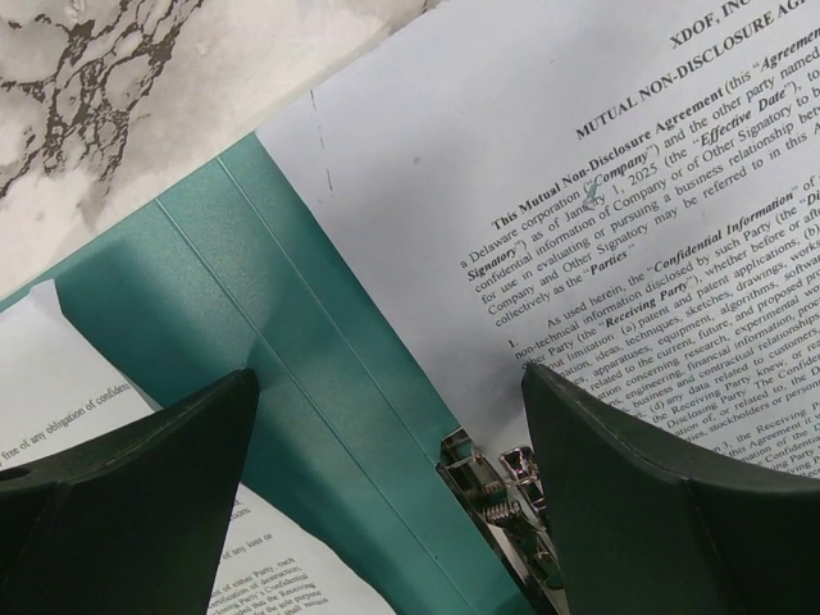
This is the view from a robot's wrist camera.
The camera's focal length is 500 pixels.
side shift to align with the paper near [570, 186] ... right 1.9 in
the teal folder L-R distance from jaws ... left 1.9 in
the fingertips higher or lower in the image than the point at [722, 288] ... lower
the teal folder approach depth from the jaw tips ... 0.7 in
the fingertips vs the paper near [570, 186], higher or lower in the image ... lower
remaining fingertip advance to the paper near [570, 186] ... 1.2 in
